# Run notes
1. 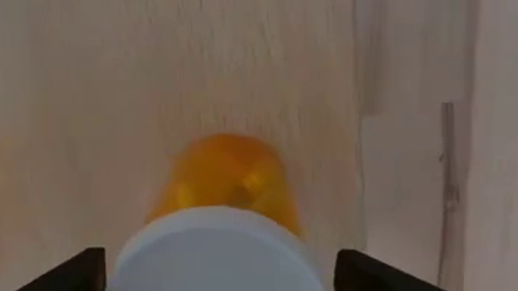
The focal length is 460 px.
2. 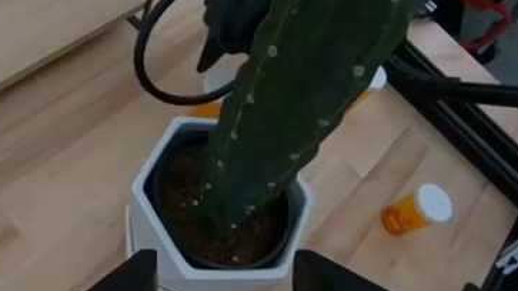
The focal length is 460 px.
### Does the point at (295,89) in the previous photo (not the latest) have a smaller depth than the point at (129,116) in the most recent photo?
Yes.

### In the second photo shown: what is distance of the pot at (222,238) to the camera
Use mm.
335 millimetres.

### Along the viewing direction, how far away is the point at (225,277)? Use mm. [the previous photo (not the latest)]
80 millimetres.

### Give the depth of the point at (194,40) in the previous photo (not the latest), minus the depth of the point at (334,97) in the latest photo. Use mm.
-91 millimetres.

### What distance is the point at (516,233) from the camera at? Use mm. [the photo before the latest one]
208 millimetres.

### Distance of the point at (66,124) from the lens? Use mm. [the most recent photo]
464 millimetres.

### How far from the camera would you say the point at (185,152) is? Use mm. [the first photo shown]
143 millimetres.

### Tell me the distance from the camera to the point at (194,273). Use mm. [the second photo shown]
305 millimetres.

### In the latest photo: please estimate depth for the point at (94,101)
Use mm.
490 millimetres.

